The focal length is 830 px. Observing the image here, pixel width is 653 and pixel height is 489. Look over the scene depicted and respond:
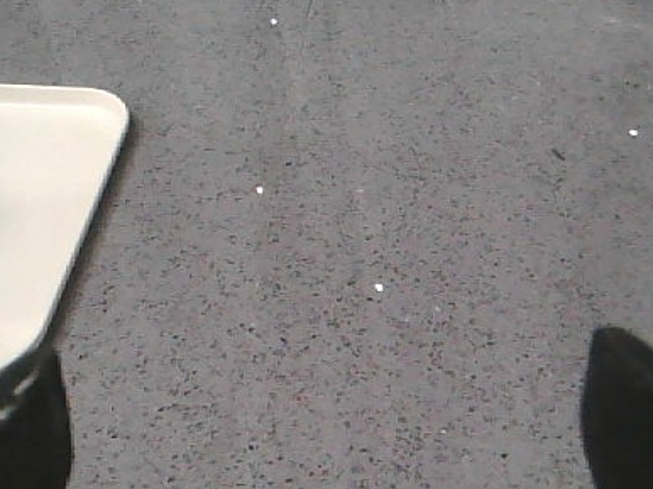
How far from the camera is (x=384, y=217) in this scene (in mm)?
462

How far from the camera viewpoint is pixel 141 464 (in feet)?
1.183

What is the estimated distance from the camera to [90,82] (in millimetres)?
552

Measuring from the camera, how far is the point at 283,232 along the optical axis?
0.454 metres

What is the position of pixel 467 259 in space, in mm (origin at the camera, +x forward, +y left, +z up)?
(440, -74, -8)

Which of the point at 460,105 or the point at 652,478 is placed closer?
the point at 652,478

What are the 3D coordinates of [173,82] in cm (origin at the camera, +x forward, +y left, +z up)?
(55.2, 10.3, 10.9)

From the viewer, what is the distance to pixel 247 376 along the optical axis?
0.391 m

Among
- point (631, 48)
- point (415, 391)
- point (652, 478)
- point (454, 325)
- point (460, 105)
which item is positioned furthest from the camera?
point (631, 48)

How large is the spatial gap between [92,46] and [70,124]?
92 mm

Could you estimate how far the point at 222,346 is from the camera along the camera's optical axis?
402 mm

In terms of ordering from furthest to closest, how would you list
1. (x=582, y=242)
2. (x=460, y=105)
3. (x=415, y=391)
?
(x=460, y=105) → (x=582, y=242) → (x=415, y=391)

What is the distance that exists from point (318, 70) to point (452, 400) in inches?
10.50

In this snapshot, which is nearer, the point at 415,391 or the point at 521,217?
the point at 415,391

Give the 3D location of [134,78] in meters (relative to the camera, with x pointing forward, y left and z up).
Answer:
(0.554, 0.129, 0.112)

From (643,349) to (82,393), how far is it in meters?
0.319

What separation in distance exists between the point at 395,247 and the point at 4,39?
0.336 meters

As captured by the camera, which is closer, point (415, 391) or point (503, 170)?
point (415, 391)

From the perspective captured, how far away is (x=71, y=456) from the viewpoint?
0.370 feet

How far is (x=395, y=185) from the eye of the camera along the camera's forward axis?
48.0 cm

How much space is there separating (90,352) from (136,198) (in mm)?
106

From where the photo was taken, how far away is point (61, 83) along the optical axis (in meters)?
0.551

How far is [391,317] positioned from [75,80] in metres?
0.284
